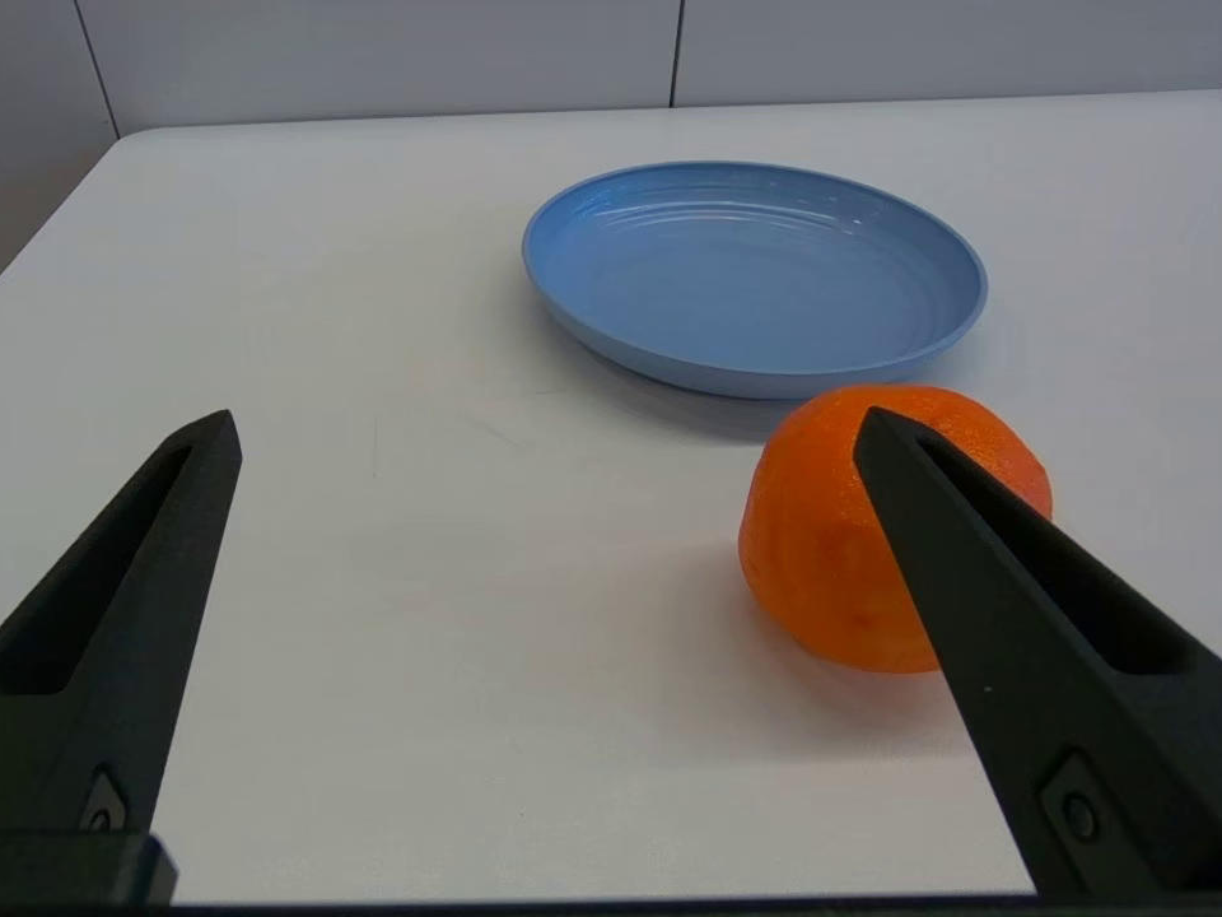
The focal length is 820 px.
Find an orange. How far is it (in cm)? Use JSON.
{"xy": [816, 552], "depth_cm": 21.3}
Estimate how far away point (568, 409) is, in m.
0.332
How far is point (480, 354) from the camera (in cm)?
36.2
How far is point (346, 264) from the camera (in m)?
0.429
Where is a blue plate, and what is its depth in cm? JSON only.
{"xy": [759, 282], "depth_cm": 39.3}
